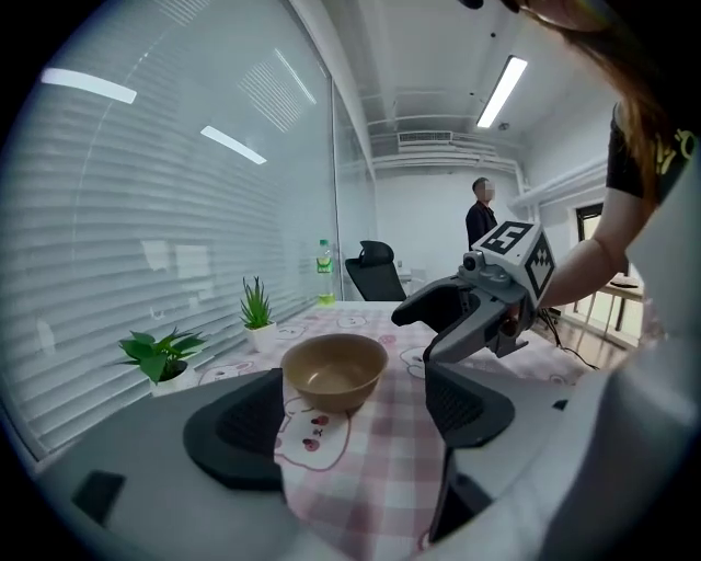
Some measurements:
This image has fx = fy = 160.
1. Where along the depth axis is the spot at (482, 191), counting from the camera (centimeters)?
It's about 126.0 centimeters away.
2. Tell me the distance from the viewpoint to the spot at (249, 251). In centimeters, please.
It's roughly 34.7 centimeters from the lens.
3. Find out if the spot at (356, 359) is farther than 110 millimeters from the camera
Yes.
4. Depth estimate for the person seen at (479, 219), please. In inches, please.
The person seen at (479, 219) sits about 49.5 inches away.
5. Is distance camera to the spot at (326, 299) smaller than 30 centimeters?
No.
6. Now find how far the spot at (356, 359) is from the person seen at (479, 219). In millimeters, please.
Roughly 1712 millimeters.
